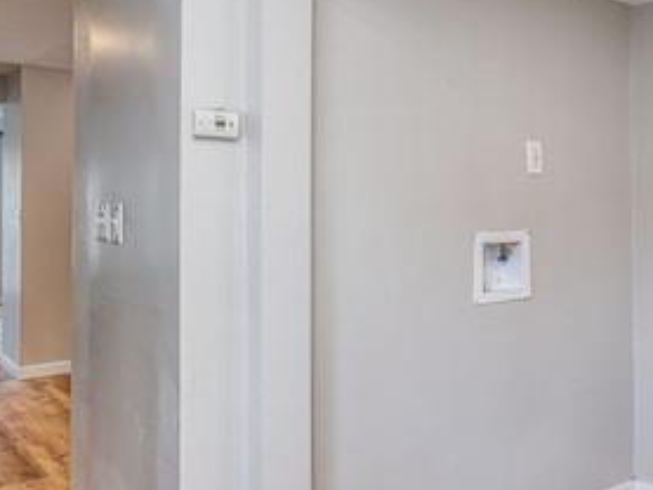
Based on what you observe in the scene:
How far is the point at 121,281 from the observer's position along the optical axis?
7.93 feet

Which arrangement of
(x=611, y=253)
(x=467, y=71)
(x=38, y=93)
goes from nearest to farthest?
(x=467, y=71), (x=611, y=253), (x=38, y=93)

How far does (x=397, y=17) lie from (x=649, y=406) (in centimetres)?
202

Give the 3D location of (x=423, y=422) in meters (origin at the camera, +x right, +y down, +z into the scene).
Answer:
(0.33, 0.59, 2.45)

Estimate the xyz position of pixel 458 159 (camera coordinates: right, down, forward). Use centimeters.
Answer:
(47, -30, 248)

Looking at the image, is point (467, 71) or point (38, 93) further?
point (38, 93)

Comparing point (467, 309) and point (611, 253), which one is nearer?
point (467, 309)

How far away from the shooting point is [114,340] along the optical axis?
8.21 feet

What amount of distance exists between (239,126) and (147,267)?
505 mm

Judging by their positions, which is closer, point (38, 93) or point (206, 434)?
point (206, 434)

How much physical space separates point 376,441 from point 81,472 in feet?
3.84

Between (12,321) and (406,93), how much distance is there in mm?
4638

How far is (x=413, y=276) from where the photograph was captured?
2.40 metres

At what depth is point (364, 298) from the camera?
2.30 metres

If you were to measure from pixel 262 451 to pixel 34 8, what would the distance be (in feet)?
9.45

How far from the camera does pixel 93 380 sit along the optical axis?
2.73 m

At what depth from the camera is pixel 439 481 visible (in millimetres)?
2494

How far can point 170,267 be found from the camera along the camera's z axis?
205 centimetres

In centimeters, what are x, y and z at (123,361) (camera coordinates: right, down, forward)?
(-61, 36, 242)

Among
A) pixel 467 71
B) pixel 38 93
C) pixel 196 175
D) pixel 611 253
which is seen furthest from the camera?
pixel 38 93

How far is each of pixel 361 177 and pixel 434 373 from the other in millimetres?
724

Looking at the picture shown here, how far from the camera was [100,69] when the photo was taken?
8.57 feet

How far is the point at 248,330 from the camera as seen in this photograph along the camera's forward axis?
2070mm
